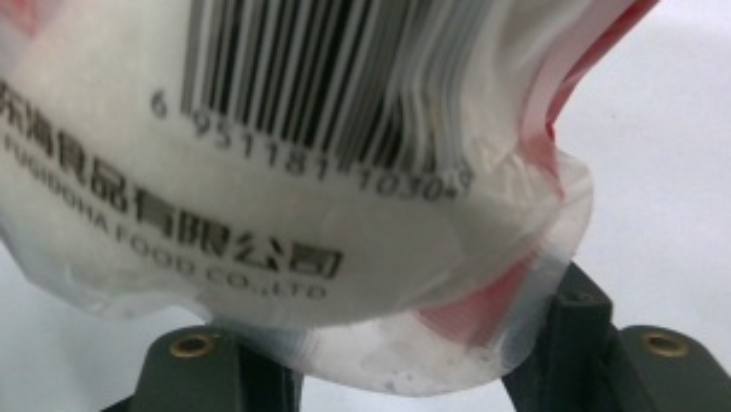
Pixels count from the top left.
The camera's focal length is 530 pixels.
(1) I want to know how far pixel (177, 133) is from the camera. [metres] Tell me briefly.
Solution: From the viewpoint of this photo, pixel (177, 133) is 0.049 m away.
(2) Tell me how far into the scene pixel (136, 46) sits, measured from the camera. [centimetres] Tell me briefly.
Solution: From the viewpoint of this photo, pixel (136, 46) is 4.7 cm away.
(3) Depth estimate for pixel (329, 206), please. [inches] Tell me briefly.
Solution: The camera is separated from pixel (329, 206) by 2.1 in.
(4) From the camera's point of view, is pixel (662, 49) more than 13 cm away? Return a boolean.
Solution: True
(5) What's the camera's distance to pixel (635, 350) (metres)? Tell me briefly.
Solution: In camera coordinates, pixel (635, 350) has a depth of 0.067 m.
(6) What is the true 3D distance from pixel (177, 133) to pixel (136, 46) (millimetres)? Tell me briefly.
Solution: Taking depth into account, pixel (177, 133) and pixel (136, 46) are 8 mm apart.
